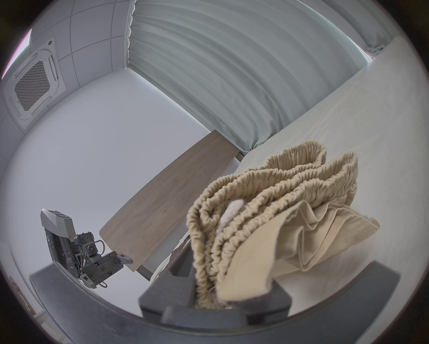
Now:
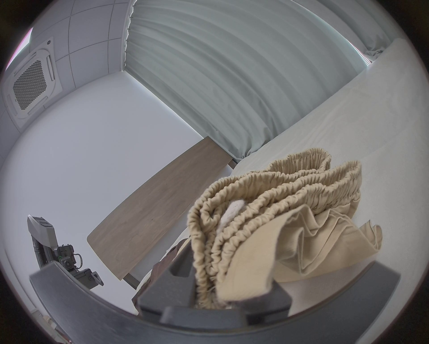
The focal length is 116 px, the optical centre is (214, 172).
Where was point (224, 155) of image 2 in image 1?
[232, 148]
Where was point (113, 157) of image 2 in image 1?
[123, 152]
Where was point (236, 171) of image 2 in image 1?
[244, 163]
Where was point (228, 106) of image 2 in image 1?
[235, 100]
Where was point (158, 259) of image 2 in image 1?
[171, 249]
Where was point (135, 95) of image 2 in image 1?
[141, 91]
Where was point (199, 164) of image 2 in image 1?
[208, 157]
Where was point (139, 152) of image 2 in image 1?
[149, 147]
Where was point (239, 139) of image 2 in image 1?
[246, 132]
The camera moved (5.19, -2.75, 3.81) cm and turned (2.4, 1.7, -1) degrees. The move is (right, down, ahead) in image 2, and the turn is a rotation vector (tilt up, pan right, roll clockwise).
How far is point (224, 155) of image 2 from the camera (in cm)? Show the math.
Match in image 1: (232, 148)
Lens distortion: small
With the camera's turn undone = (232, 148) rotated by (-2.4, -1.7, 1) degrees = (229, 153)
Shift in x = 229 - 224 = 5 px, too small to triangulate
Estimated depth ≈ 126.0 cm
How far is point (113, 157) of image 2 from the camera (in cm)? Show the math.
Match in image 1: (123, 152)
Lens distortion: too large to triangulate
Estimated depth ≈ 85.4 cm
